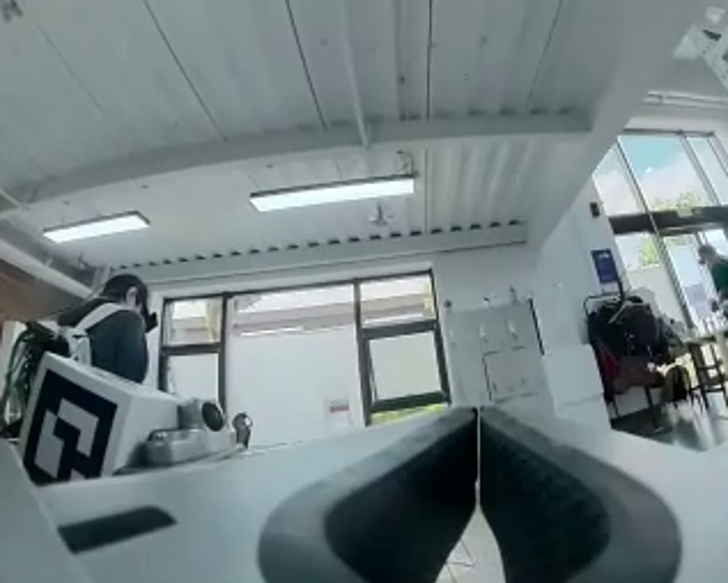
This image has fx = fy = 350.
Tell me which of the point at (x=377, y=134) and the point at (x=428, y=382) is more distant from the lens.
The point at (x=428, y=382)
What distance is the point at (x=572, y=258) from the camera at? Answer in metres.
3.63 m
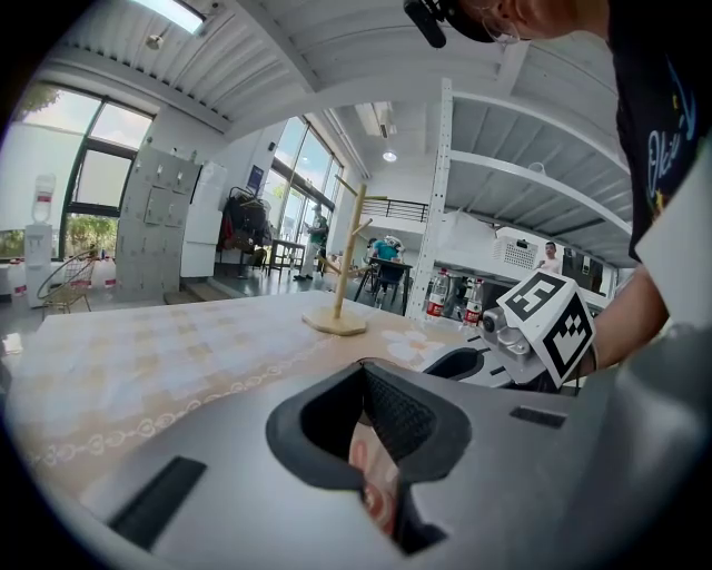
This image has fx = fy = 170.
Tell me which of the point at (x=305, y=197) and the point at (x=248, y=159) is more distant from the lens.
The point at (x=305, y=197)
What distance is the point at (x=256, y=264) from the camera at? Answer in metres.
3.14 m
